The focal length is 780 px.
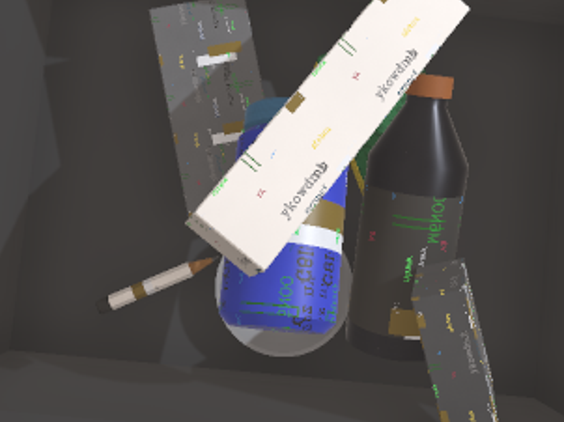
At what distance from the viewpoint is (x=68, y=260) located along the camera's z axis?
559 mm

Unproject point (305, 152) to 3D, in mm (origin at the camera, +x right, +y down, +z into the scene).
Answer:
(12, -29, 387)

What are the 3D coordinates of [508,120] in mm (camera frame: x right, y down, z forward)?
(168, -67, 575)

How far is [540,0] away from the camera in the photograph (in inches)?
20.80

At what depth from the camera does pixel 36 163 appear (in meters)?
0.560

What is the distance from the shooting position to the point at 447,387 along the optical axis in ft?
1.351

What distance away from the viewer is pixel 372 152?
496mm

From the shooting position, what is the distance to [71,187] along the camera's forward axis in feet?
1.840

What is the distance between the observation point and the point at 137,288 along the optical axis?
55.1 cm

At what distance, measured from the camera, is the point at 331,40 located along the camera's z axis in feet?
1.873

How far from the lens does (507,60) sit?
576 mm
